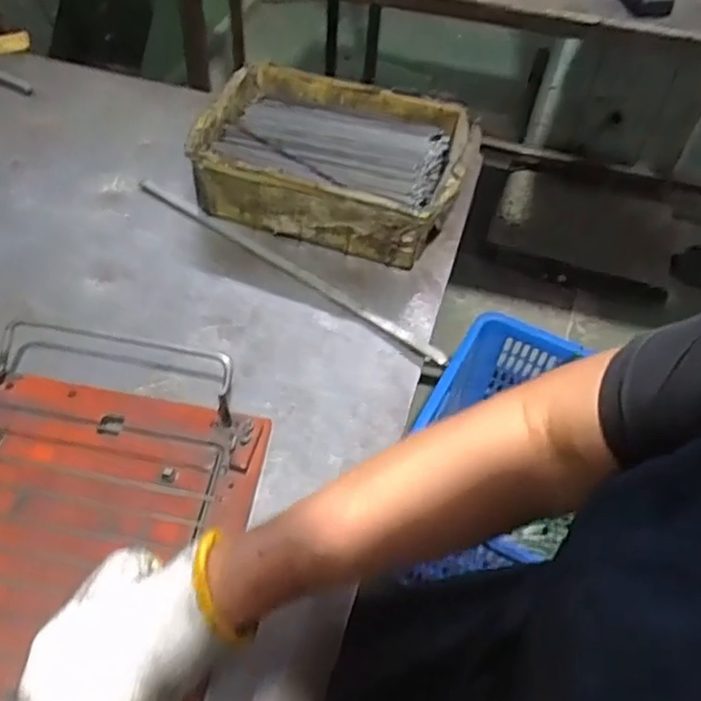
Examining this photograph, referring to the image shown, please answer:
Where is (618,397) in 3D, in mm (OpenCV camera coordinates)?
(123, 21, 310)

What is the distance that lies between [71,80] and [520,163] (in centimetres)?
126.8

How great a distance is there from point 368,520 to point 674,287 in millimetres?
1464

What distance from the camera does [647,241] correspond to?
1629 mm

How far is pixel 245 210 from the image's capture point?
636mm

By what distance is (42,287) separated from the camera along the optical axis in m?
0.58

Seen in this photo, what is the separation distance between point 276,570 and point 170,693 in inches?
2.94

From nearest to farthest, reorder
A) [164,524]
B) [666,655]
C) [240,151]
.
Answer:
1. [666,655]
2. [164,524]
3. [240,151]

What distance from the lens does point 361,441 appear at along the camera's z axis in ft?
1.71

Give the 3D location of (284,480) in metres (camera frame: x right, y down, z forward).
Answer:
(-0.049, 0.096, 0.488)

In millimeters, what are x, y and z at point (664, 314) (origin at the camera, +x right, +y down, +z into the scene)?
(722, -85, 1552)

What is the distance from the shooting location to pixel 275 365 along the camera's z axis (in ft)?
1.82

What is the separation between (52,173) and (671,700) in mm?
704

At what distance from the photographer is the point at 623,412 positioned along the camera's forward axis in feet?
0.99

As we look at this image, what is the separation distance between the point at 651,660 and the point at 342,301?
0.40 metres

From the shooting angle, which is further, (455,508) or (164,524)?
(164,524)

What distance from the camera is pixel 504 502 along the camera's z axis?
13.40 inches

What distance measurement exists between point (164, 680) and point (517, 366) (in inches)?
38.20

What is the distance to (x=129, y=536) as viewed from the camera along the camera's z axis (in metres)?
0.44

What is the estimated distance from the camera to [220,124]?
2.111ft

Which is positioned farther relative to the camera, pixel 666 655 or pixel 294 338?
pixel 294 338

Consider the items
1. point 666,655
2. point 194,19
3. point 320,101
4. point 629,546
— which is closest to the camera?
point 666,655

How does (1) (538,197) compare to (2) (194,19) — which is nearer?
(2) (194,19)
